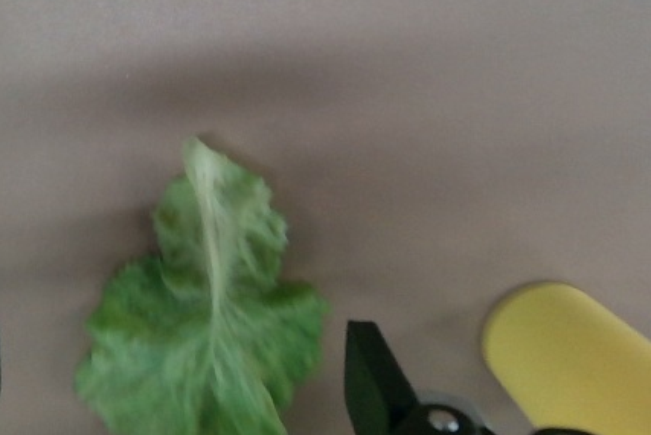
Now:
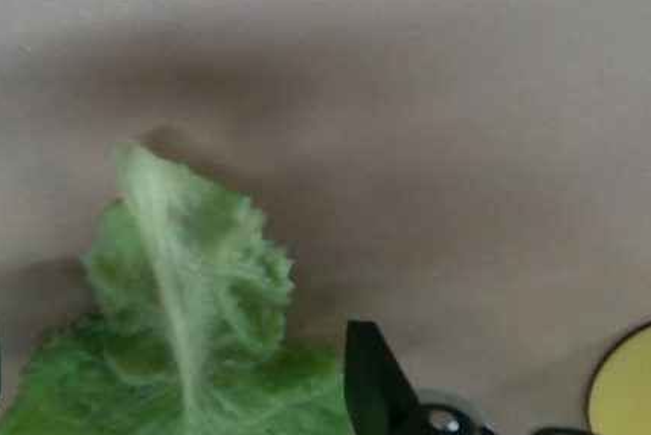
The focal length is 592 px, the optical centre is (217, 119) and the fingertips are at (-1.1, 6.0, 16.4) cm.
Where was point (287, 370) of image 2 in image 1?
[279, 295]
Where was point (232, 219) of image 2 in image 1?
[252, 191]
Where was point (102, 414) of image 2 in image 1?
[156, 317]
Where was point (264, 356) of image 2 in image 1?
[265, 286]
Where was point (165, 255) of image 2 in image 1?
[210, 211]
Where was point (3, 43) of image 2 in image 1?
[109, 63]
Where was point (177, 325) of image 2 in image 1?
[213, 259]
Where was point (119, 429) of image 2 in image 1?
[167, 327]
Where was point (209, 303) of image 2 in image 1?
[234, 246]
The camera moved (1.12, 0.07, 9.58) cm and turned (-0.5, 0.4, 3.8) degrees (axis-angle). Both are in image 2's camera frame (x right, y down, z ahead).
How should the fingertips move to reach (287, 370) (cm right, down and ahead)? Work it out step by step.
Match in image 1: (279, 295)
Lens distortion: small
Without the rotation = (279, 295) rotated by (0.5, -0.4, -3.8) degrees = (286, 285)
Shift in y = 285 − 370 = -85 px
Pixels from centre = 285 − 119 = 166 px
Depth = (focal length × move down − pixels from centre × move ahead) ÷ shift = (592 × 0.07 − 166 × 9.58) ÷ (-85) = (41.44 − 1590.28) ÷ (-85) = -1548.84 ÷ (-85) = 18.2 cm
Right of the camera = (x − centre x) × depth ÷ focal length = (287 − 217) × 18.2 ÷ 592 = 2.2 cm
Down from the camera = (y − centre y) × depth ÷ focal length = (370 − 119) × 18.2 ÷ 592 = 7.7 cm
Offset = (right, down, depth) − fingertips = (2.2, 7.7, 18.2) − (-1.1, 6.0, 16.4) = (3.3, 1.7, 1.8) cm
Between the fingers? no
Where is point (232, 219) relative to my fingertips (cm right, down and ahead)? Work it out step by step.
Match in image 1: (252, 191)
Lens distortion: small
Without the rotation = (252, 191) rotated by (0.5, -0.4, -3.8) degrees = (252, 183)
Shift in y = 183 − 219 = -36 px
Pixels from centre = 183 − 119 = 64 px
Depth = (focal length × move down − pixels from centre × move ahead) ÷ shift = (592 × 0.07 − 64 × 9.58) ÷ (-36) = (41.44 − 613.12) ÷ (-36) = -571.68 ÷ (-36) = 15.9 cm
Right of the camera = (x − centre x) × depth ÷ focal length = (232 − 217) × 15.9 ÷ 592 = 0.4 cm
Down from the camera = (y − centre y) × depth ÷ focal length = (219 − 119) × 15.9 ÷ 592 = 2.7 cm
Offset = (right, down, depth) − fingertips = (0.4, 2.7, 15.9) − (-1.1, 6.0, 16.4) = (1.5, -3.3, -0.5) cm
Between the fingers? no
